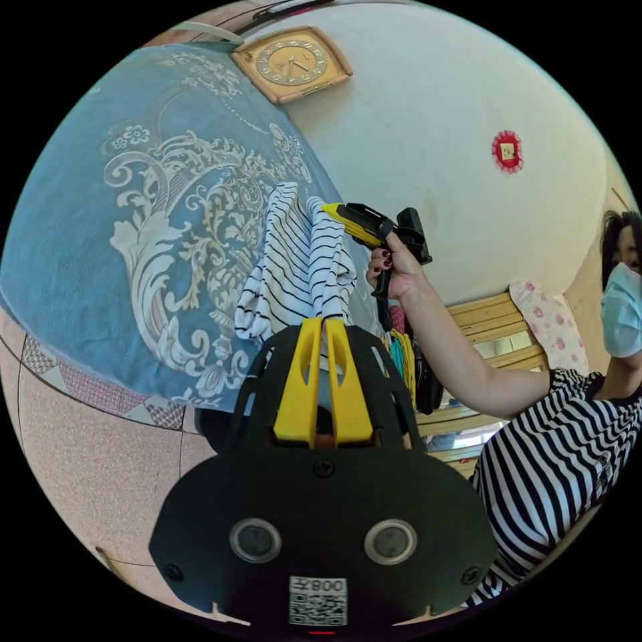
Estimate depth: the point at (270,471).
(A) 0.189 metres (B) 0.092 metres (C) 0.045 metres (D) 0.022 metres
C
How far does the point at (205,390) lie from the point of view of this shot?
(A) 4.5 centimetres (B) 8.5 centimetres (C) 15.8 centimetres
C
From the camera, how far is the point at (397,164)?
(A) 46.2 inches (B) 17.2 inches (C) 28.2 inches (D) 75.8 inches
C
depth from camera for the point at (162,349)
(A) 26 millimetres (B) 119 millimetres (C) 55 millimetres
B
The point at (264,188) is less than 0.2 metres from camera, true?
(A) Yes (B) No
B
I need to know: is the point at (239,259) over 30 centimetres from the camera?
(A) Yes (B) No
B
